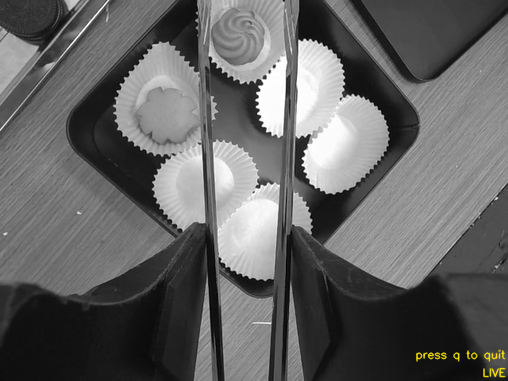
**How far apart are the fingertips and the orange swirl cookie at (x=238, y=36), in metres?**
0.163 metres

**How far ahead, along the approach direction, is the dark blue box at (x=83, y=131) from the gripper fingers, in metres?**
0.088 metres

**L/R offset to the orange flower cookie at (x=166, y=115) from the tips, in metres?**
left 0.062 metres

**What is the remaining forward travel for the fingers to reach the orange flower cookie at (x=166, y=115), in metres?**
0.113 metres

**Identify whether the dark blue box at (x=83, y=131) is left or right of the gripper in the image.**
left

